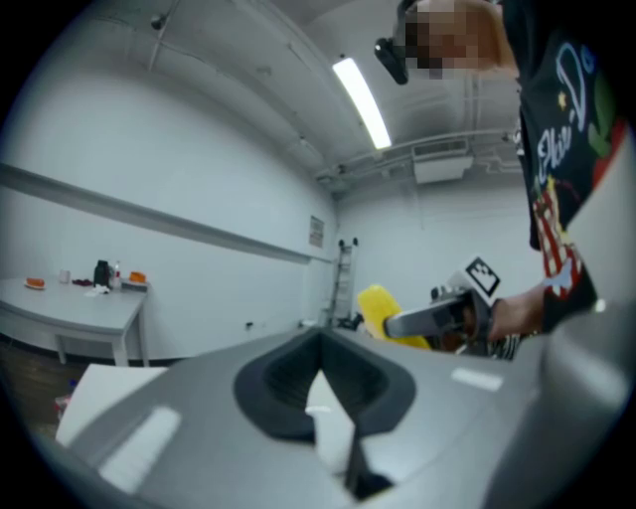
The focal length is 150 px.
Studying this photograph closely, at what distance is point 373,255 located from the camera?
9.342 feet

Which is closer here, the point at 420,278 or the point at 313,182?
the point at 420,278

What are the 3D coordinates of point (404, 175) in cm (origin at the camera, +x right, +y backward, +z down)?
(180.2, -270.0, -165.6)

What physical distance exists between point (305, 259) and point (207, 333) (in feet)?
6.104

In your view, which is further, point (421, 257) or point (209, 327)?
point (421, 257)

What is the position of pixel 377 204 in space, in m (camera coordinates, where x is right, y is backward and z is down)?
(1.231, -2.995, -1.061)

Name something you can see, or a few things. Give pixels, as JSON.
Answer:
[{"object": "corn cob", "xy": [384, 309]}]

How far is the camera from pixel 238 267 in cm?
168.6

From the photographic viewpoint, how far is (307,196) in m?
2.684

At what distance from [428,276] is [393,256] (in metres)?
0.724

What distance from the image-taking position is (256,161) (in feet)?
5.900

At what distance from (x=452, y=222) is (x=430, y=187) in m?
0.815

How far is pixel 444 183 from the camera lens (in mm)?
2226

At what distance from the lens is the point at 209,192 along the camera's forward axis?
4.338 feet

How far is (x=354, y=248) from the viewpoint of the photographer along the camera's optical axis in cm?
299.2

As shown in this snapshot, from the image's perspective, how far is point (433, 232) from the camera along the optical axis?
2.264m

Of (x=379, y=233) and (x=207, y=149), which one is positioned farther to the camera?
(x=379, y=233)

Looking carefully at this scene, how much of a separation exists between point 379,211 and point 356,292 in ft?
5.729
